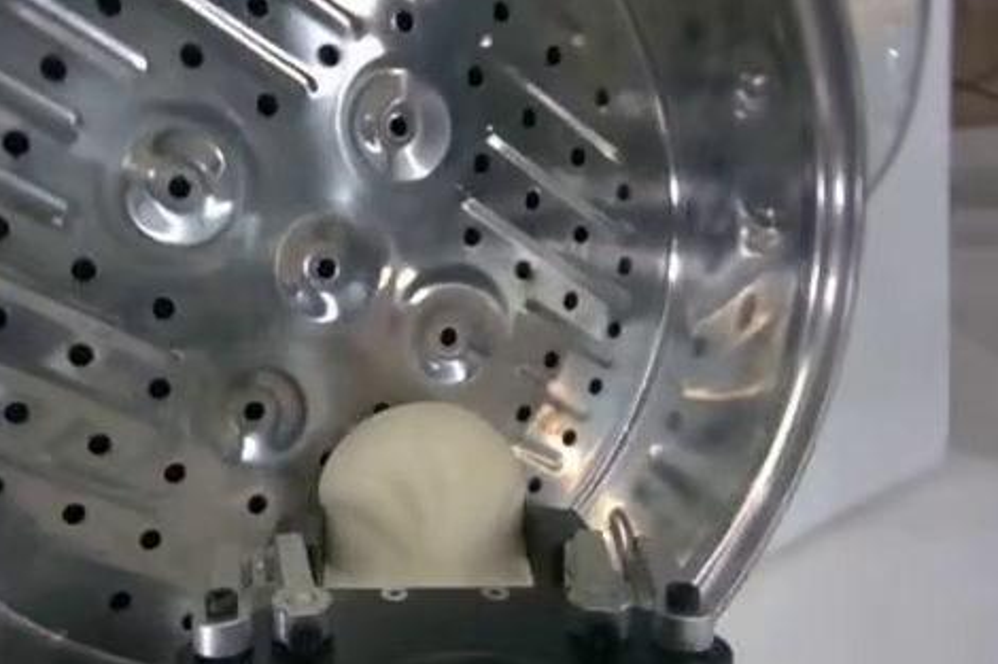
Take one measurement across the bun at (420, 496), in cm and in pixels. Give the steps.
Real span ≈ 6.6 cm
Edge pixels: (321, 502), (525, 491)
Span in pixels = sqrt((525 - 321)^2 + (502 - 491)^2) = 204 px
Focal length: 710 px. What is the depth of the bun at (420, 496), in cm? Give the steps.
Depth = focal length * real span / span in pixels = 710 * 6.6 / 204 = 23.0 cm
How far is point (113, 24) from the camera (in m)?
0.190
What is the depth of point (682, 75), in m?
0.248
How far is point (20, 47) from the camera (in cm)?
18.2
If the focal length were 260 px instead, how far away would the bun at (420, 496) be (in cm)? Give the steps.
Depth = focal length * real span / span in pixels = 260 * 6.6 / 204 = 8.4 cm
